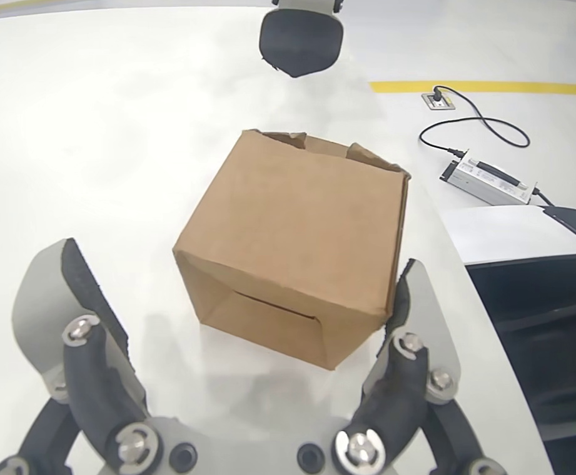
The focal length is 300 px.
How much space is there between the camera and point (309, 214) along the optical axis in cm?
11.8

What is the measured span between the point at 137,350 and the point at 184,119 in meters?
0.22

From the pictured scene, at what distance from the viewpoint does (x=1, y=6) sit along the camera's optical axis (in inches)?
78.61

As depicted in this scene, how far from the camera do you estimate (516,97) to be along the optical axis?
59.72 inches

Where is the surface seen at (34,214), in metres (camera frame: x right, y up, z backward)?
(-0.192, 0.018, -0.202)

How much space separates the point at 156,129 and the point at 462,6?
2.80 metres

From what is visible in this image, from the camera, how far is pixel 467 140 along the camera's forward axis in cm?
128.8

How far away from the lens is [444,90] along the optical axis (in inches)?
59.23

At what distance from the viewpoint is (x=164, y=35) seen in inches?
15.04

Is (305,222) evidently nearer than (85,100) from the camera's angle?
Yes

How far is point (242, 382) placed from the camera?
158 millimetres

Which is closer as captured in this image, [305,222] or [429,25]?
[305,222]

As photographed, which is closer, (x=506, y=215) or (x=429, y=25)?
(x=506, y=215)

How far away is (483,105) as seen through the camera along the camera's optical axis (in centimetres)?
145.6

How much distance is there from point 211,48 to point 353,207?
356mm

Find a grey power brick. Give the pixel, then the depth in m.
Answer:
(484, 180), 1.060 m

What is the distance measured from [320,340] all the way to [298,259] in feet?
0.15

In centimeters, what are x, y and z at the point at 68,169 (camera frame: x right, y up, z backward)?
(-18.5, 5.8, -23.1)
